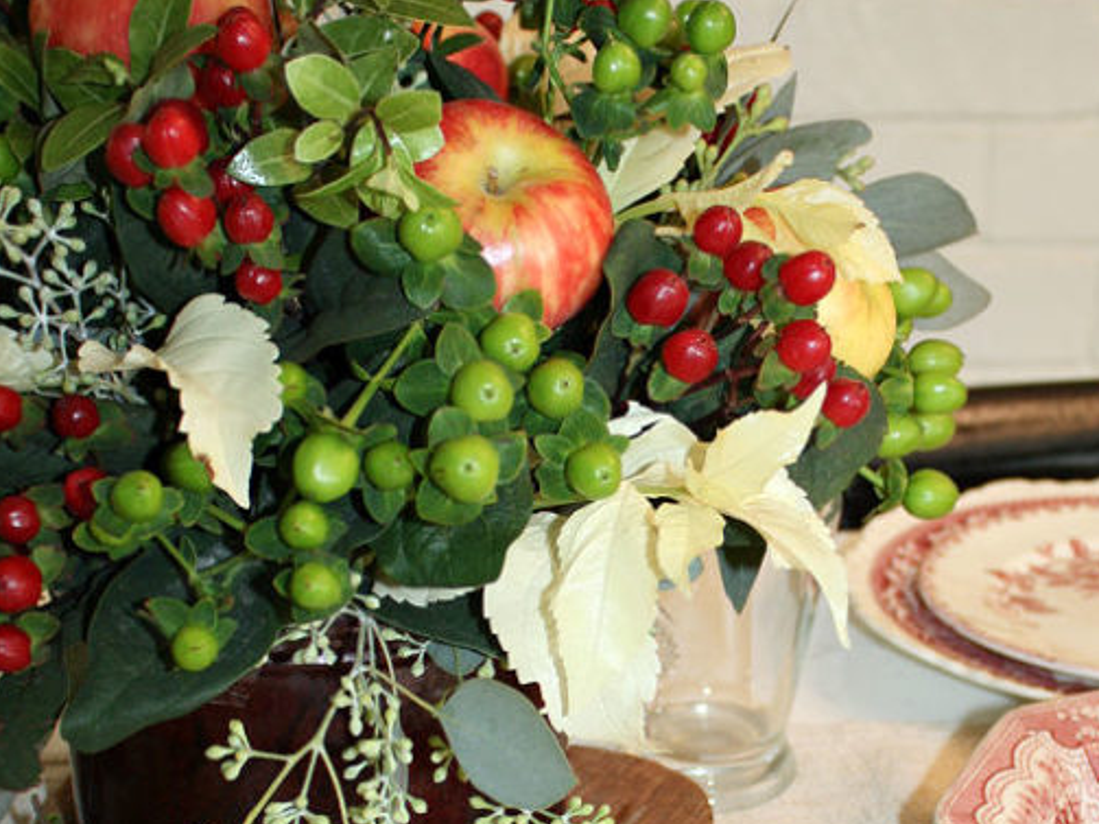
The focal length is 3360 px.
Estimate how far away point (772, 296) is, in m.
0.990
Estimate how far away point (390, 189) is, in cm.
92.2
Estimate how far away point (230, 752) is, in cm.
101.7
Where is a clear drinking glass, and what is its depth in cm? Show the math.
Position in the image: (733, 680)
Edge pixels: (715, 809), (767, 556)
Size in the image = √((767 − 715)² + (809 − 556)²) = 258 px
True size ≈ 9.7 cm
Distance from the camera = focal length × true size / size in the image = 3360 × 9.7 / 258 = 126.3 cm
